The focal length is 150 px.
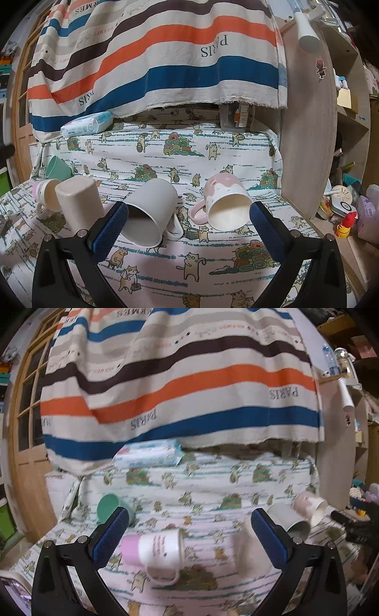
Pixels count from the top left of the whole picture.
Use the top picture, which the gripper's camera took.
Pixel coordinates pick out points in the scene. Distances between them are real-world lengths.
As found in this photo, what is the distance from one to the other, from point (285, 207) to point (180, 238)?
262 mm

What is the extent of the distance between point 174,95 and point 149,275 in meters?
0.382

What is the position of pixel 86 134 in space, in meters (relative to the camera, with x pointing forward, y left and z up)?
(0.406, 0.355, 0.086)

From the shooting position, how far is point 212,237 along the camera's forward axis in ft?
0.738

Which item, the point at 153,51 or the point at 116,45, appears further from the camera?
the point at 116,45

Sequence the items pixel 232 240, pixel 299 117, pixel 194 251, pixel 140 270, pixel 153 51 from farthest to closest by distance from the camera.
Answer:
pixel 153 51
pixel 299 117
pixel 232 240
pixel 194 251
pixel 140 270

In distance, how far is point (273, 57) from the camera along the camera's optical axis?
0.272 metres

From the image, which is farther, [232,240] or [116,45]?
[116,45]

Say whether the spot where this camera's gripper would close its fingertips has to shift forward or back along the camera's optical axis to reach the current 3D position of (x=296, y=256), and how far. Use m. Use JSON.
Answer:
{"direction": "back", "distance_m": 0.085}

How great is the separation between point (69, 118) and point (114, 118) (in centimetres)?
24.1

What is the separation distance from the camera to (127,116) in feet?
1.498

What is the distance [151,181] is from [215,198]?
119 millimetres

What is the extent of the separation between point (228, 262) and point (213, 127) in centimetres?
39.2

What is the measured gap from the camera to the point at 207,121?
0.493 m

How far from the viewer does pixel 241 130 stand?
38.7 centimetres

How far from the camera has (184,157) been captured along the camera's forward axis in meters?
0.409

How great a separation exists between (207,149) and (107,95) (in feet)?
1.308

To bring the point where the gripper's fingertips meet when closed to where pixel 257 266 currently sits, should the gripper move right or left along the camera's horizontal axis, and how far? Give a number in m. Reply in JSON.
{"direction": "right", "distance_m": 0.098}

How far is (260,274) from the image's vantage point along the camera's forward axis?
0.137m

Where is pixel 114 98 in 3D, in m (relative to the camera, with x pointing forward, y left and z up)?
(0.426, 0.260, 0.214)

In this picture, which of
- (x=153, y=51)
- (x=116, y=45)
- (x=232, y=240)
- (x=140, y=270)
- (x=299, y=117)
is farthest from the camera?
(x=116, y=45)

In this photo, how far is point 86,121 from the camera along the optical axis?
0.390 m

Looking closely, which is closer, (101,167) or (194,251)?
(194,251)

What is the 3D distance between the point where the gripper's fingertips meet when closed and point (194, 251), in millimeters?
124

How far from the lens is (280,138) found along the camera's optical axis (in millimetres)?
385

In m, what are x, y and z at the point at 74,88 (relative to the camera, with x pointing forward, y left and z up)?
(0.400, 0.468, 0.291)

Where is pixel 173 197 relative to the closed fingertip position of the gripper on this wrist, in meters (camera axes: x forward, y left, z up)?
(0.127, 0.031, -0.031)
